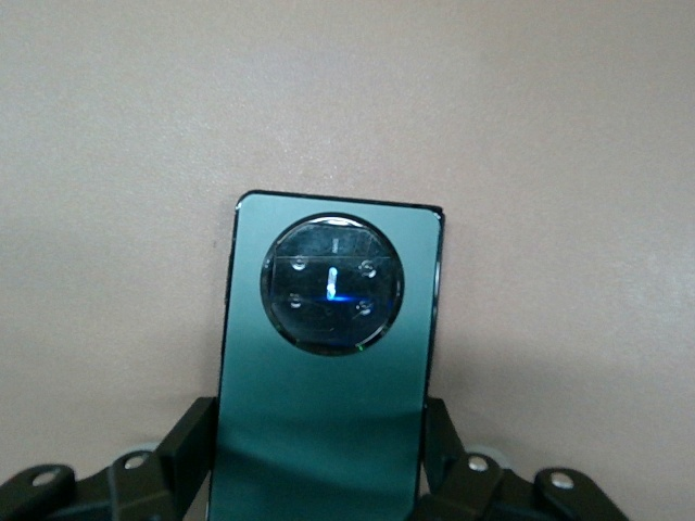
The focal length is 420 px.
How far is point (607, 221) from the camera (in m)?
0.154
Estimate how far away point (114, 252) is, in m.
0.153
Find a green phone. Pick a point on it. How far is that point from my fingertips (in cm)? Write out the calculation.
Where the fingertips would meet: at (322, 415), depth: about 16.4 cm
Green phone: at (333, 282), depth: about 13.6 cm
Ahead = object depth - fingertip depth = 13.6 - 16.4 = -2.8 cm
Right of the fingertips: about 0.6 cm
Down from the fingertips: about -5.3 cm
Total distance = sqrt(ahead^2 + right^2 + down^2) = sqrt((-2.8)^2 + 0.6^2 + (-5.3)^2) = 6.0 cm
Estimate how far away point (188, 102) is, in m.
0.155
